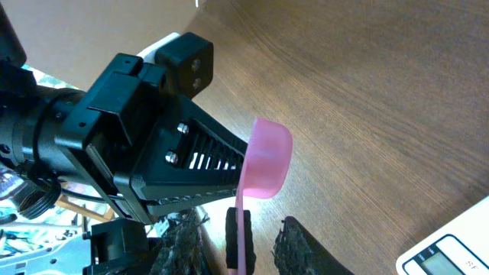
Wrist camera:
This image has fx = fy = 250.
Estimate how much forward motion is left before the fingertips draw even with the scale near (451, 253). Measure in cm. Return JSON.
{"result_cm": 8.3}
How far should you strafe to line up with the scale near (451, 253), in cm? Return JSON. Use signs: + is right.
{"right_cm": 18.2}
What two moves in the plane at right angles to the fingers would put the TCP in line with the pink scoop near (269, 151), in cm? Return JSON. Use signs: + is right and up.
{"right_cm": 1.4, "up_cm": 1.0}
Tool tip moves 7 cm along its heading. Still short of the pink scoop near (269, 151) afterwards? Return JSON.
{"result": false}
